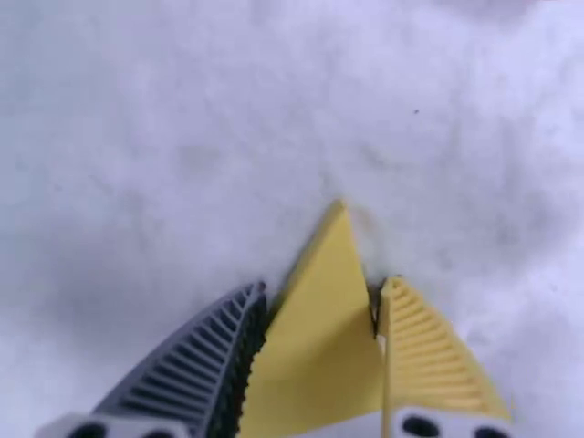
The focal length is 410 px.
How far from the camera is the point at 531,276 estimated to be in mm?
121

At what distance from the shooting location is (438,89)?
9.5cm

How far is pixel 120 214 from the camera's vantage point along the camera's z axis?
11.0 centimetres

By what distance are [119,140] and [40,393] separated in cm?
10.2

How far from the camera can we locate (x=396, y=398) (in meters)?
0.083

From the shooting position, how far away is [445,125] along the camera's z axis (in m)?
0.100

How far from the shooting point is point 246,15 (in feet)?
0.290

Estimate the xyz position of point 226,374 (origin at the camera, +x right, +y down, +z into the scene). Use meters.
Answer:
(-0.012, 0.035, 0.091)

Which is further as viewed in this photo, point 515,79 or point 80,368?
point 80,368

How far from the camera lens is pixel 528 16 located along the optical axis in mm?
89

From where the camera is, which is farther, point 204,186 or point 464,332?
point 464,332

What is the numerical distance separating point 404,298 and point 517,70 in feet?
0.199

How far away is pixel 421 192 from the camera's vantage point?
0.358 feet

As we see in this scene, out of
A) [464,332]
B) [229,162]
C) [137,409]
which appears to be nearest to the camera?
[137,409]

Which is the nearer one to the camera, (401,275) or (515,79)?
(515,79)

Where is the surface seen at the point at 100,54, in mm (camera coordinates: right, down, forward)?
(-40, -35, 91)

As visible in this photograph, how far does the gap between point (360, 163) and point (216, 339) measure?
0.182ft

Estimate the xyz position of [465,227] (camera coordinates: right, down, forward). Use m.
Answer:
(0.050, 0.004, 0.114)

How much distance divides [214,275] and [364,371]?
0.053 m

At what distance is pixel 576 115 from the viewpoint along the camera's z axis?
0.099 metres

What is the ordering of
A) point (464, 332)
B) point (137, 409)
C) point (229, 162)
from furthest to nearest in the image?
point (464, 332) → point (229, 162) → point (137, 409)

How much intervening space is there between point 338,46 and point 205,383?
0.254 feet

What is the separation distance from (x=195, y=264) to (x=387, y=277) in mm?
55
